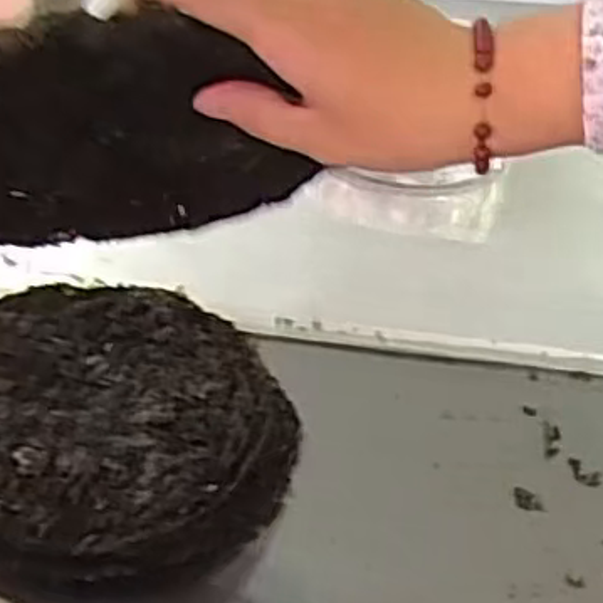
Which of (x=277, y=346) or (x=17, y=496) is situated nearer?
(x=17, y=496)

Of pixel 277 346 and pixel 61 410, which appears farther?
pixel 277 346

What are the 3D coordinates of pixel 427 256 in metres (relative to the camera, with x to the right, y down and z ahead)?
(0.090, -0.032, 0.714)

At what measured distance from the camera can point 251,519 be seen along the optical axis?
0.561m

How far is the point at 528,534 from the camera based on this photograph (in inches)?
22.30

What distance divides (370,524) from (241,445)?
0.284ft

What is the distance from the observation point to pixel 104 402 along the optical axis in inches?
23.02

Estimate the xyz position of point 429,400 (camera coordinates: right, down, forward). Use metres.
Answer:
(0.084, 0.065, 0.653)

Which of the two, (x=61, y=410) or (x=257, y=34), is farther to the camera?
(x=61, y=410)

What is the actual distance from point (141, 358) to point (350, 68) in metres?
0.312

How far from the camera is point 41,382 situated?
599 millimetres

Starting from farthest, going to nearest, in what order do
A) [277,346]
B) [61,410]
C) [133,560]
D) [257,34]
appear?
[277,346]
[61,410]
[133,560]
[257,34]

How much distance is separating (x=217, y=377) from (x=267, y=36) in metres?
0.300

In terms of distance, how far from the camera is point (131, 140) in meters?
0.421

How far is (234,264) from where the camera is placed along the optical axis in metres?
0.723

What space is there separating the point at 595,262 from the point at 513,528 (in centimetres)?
21.7

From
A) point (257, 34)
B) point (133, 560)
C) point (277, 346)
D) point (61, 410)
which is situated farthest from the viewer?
point (277, 346)

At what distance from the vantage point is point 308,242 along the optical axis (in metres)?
0.714

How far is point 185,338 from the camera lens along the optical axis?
633 mm

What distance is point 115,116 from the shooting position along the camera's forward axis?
1.313ft

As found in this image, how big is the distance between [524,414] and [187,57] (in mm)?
372

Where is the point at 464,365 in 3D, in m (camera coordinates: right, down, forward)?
(0.111, 0.044, 0.678)

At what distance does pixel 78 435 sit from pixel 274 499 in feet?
0.383
